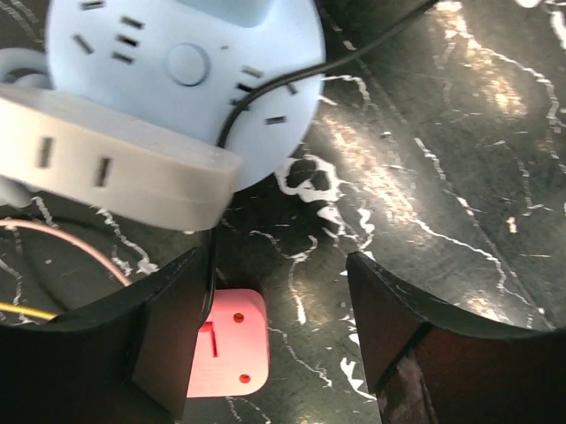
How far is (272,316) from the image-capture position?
18.6 centimetres

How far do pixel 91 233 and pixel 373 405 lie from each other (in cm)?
18.5

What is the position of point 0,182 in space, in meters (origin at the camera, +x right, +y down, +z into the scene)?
(-0.100, -0.012, 0.120)

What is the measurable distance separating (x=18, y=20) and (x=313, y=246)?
166mm

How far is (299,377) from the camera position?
0.196 meters

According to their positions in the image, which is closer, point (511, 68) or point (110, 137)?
point (110, 137)

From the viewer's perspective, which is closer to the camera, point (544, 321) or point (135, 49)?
point (135, 49)

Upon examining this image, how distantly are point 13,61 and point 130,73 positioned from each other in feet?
0.133

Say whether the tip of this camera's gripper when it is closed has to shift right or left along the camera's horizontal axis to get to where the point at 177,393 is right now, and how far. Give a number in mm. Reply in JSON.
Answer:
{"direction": "left", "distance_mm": 31}

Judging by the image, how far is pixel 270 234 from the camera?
6.85 inches

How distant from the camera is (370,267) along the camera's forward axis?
0.125 m

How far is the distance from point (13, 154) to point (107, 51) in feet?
0.222

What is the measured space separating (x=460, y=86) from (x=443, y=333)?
0.130 metres

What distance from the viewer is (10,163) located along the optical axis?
7.4 cm

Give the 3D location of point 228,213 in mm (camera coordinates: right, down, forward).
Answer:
(-28, -1, 171)

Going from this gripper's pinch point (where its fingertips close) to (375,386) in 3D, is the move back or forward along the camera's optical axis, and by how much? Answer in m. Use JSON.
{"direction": "back", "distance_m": 0.038}

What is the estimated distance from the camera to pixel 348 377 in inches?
7.74

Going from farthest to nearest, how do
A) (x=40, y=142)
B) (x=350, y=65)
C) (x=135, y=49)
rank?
1. (x=350, y=65)
2. (x=135, y=49)
3. (x=40, y=142)

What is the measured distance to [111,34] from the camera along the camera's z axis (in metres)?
0.122

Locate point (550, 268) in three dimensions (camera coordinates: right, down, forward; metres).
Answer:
(0.141, 0.028, 0.180)

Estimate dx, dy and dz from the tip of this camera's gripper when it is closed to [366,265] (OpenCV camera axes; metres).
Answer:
(0.032, -0.001, -0.022)

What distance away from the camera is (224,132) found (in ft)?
0.425

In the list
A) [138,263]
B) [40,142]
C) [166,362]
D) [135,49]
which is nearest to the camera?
[40,142]

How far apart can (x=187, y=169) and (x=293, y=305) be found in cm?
12.4

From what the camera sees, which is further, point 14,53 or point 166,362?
point 14,53

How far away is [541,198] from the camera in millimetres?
170

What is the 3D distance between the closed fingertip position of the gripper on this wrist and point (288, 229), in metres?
0.027
